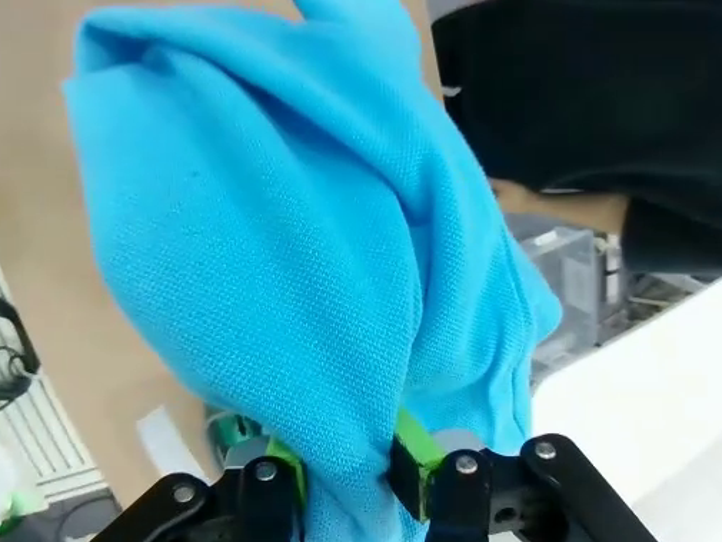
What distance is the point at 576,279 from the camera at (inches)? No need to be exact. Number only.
77

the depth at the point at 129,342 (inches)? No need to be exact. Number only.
24

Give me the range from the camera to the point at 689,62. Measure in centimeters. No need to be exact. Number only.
47

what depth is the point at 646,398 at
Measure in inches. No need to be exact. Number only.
41

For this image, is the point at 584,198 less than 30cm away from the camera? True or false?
false

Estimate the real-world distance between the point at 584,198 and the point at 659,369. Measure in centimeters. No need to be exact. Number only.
54

